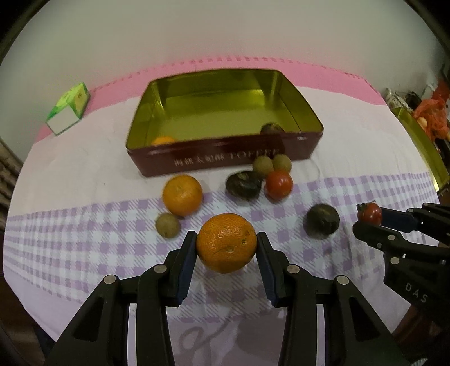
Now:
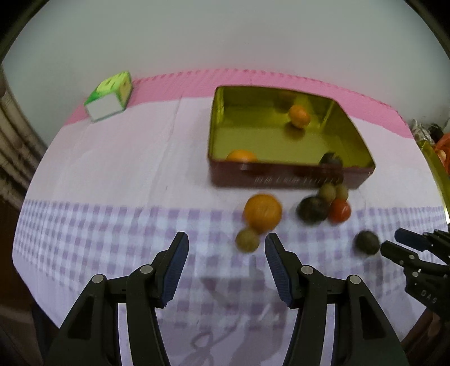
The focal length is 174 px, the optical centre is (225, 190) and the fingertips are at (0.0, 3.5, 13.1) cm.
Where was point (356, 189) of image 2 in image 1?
[307, 159]
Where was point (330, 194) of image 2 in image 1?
[266, 167]
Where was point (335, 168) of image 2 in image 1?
[271, 138]
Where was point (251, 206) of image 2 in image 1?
[168, 190]
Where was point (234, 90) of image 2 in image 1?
[170, 81]
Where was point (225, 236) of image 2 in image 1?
[150, 223]
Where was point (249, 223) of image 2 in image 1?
[167, 207]
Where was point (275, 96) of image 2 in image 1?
[217, 78]
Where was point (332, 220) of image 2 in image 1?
[271, 196]
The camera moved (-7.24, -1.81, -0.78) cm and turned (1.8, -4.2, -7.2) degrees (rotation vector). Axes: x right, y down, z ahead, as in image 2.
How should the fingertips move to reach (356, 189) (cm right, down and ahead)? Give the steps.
Same point in image 1: (307, 159)
Lens distortion: too large to triangulate
Estimated depth ≈ 21.3 cm
Right of the camera ≈ 20.2 cm
Down from the camera ≈ -0.1 cm
From the fingertips = (right, down, depth) - fingertips = (20.2, -0.1, 21.3) - (0.0, 3.5, 13.1) = (20.2, -3.6, 8.2) cm
Between the fingers? no
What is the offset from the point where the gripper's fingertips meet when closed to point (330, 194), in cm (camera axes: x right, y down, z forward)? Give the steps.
Same point in image 1: (266, 167)
Lens distortion: too large to triangulate
Estimated depth ≈ 19.0 cm
Right of the camera ≈ 13.2 cm
Down from the camera ≈ 0.5 cm
From the fingertips = (right, down, depth) - fingertips = (13.2, 0.5, 19.0) - (0.0, 3.5, 13.1) = (13.2, -3.0, 5.9) cm
Between the fingers? no
